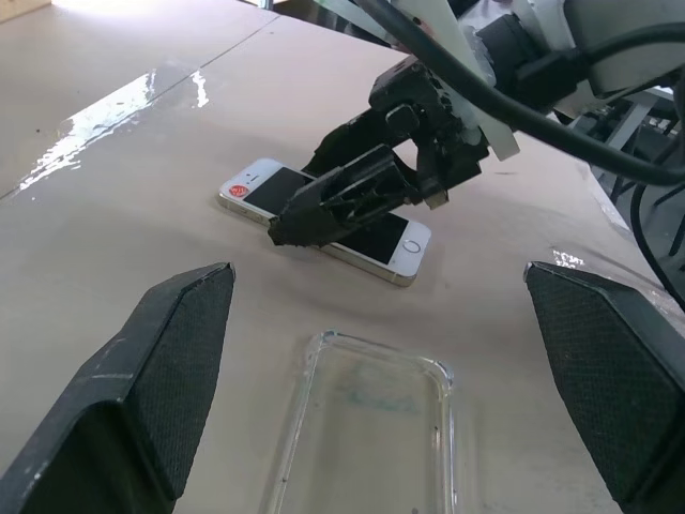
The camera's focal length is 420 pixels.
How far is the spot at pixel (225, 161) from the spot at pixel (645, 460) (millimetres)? Approximately 232 millimetres.
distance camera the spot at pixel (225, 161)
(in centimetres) That's 24.5 centimetres.
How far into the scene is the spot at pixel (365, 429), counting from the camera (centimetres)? I'd say 14.4 centimetres.
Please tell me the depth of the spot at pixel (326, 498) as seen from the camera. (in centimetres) 12.5 centimetres from the camera.
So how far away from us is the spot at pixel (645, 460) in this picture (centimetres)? The camera is 6.2 centimetres from the spot at pixel (645, 460).
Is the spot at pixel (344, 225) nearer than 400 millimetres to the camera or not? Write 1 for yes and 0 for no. 1
